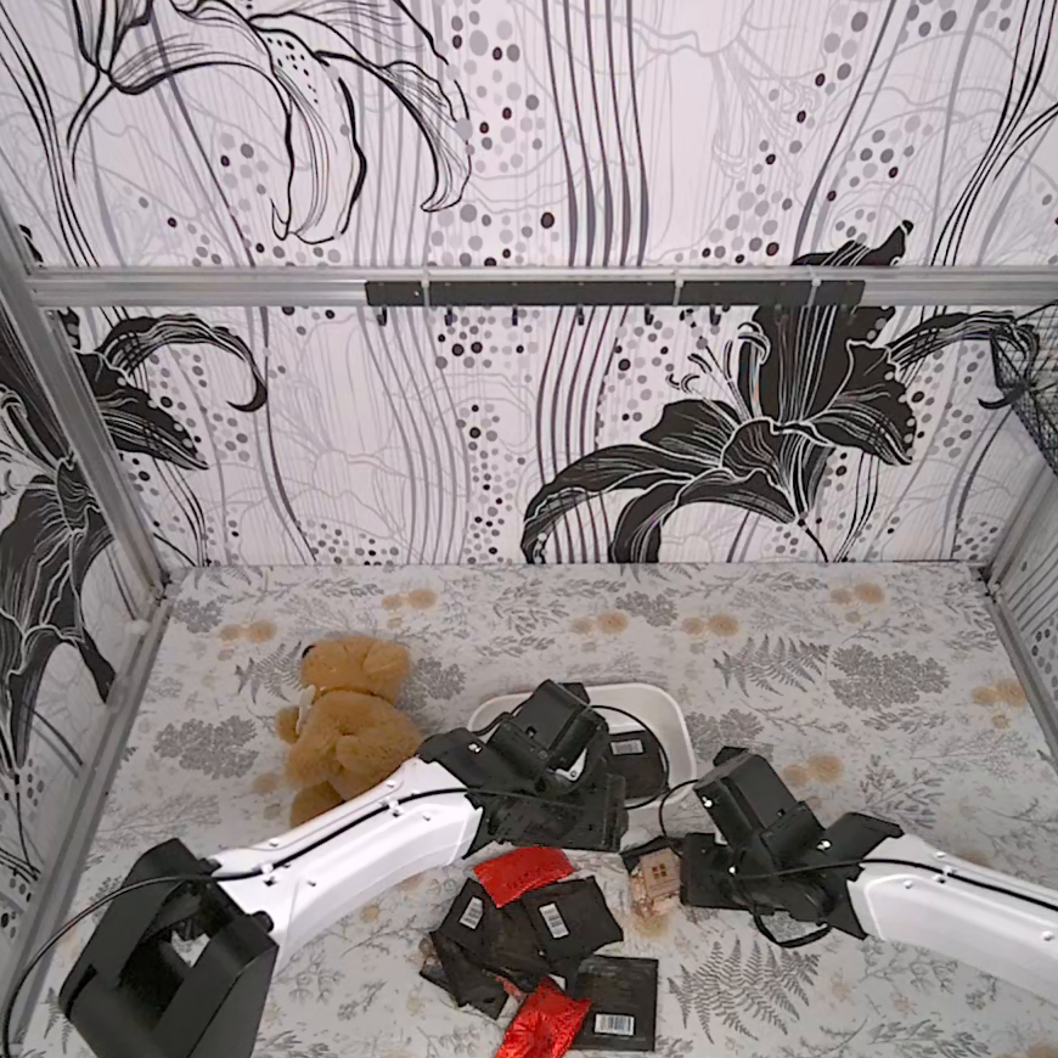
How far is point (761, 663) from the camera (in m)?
1.137
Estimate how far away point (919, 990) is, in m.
0.869
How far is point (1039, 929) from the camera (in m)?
0.505
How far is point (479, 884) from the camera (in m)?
0.918
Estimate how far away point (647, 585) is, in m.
1.229
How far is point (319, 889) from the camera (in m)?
0.499
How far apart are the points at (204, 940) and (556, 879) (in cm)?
53.1
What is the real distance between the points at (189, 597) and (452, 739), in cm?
72.2
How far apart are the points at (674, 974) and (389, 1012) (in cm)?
28.2
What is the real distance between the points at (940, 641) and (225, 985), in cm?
101.3
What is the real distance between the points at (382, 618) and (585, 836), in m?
0.536
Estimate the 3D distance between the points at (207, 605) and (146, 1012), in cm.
82.3
